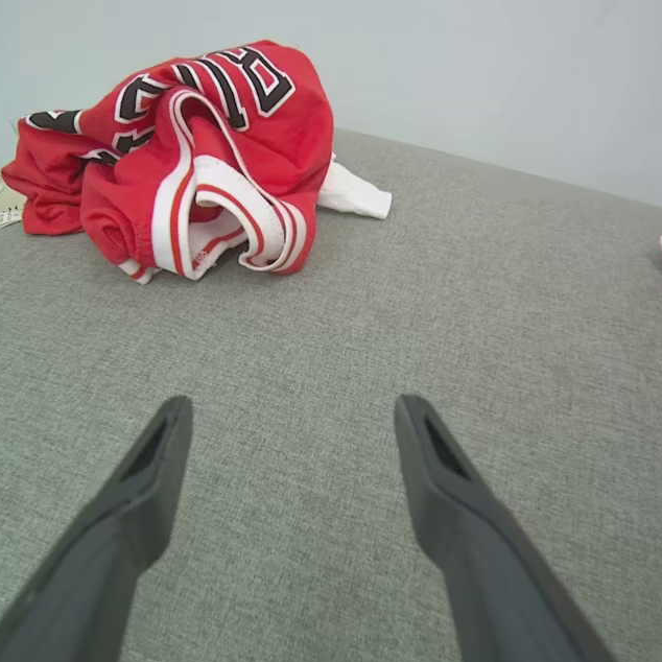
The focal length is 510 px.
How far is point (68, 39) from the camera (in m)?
0.659
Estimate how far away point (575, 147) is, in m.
0.548
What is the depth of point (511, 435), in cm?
19.3
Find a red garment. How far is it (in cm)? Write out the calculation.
Position in the image: (183, 168)
Edges: (163, 63), (175, 273)
Apparent span = √((175 - 163)² + (273 - 63)²) = 210 px
True span ≈ 9.8 cm
Distance = focal length × true span / apparent span = 510 × 9.8 / 210 = 23.8 cm
